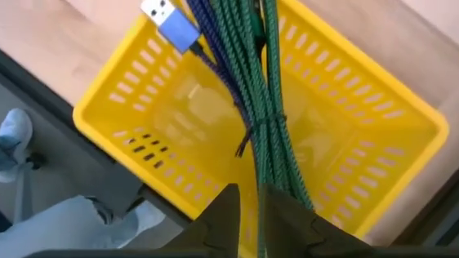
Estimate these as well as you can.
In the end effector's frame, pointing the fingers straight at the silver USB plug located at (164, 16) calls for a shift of 4.1 centimetres to the left and 7.1 centimetres up.
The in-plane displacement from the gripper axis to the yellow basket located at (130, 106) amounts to 6.9 centimetres to the left and 2.3 centimetres up.
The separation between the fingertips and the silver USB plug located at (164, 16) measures 9.4 centimetres.
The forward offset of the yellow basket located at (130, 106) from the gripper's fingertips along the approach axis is 6.4 centimetres.
